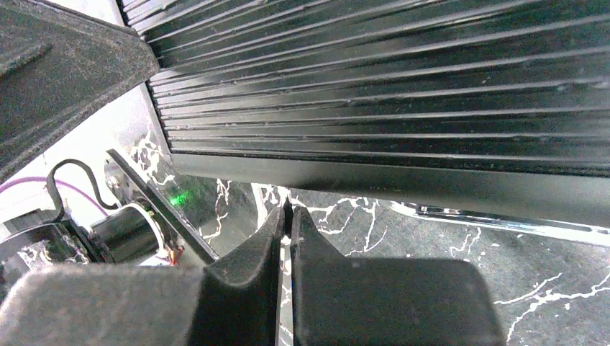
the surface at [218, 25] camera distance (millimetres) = 100
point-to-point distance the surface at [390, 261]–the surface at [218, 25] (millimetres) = 95
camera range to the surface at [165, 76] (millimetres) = 126
